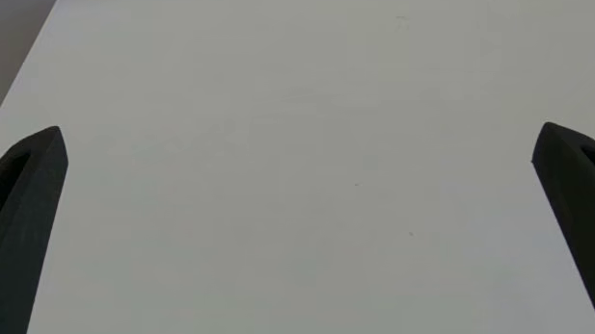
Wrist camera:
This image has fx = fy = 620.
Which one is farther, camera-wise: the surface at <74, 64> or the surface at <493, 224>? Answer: the surface at <74, 64>
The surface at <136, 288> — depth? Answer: 14.6in
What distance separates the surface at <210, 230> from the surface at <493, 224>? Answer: 7.0in
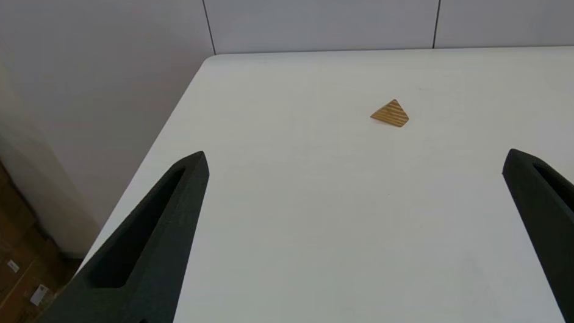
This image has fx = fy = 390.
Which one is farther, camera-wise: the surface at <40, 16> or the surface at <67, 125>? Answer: the surface at <67, 125>
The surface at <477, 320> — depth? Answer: 11.4in
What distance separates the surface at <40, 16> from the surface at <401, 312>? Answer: 31.0in
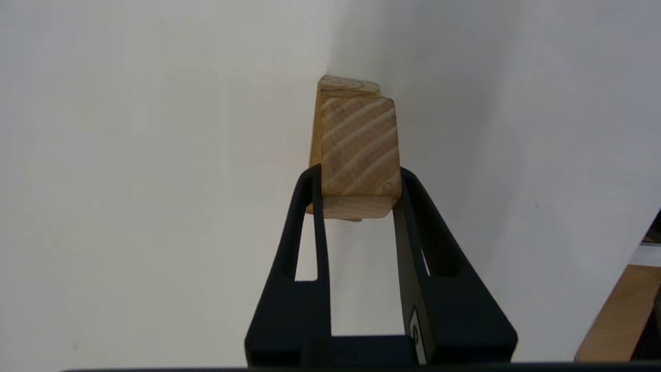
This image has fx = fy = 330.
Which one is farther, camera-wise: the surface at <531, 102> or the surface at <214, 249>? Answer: the surface at <214, 249>
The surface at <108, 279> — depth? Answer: 10.4in
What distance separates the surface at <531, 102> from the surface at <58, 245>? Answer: 13.3in
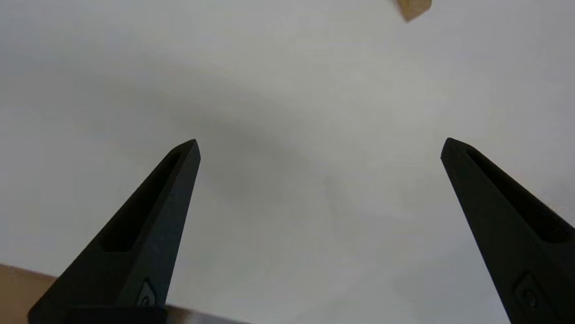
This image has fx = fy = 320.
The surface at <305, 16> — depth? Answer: 10.6in
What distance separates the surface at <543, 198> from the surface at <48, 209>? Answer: 19.9in
